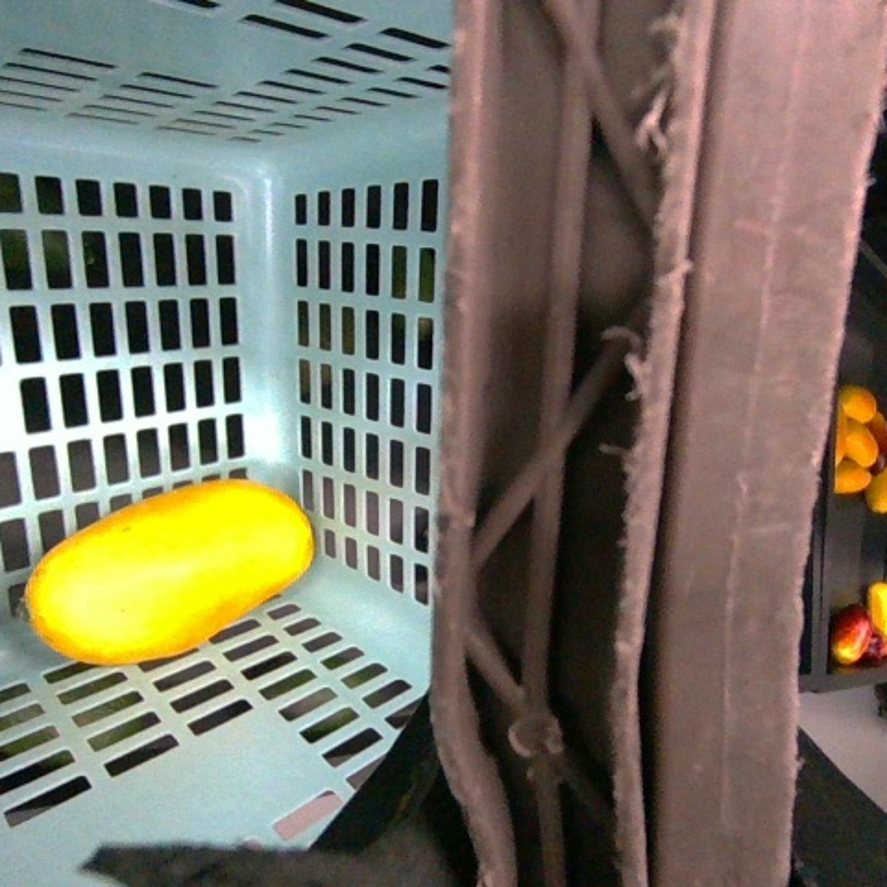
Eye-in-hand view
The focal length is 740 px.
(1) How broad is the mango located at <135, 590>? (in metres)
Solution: 0.061
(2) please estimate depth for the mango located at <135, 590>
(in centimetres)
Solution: 27.2
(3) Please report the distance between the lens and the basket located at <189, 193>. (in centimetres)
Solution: 30.2
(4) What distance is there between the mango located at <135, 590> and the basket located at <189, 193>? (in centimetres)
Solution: 16.1
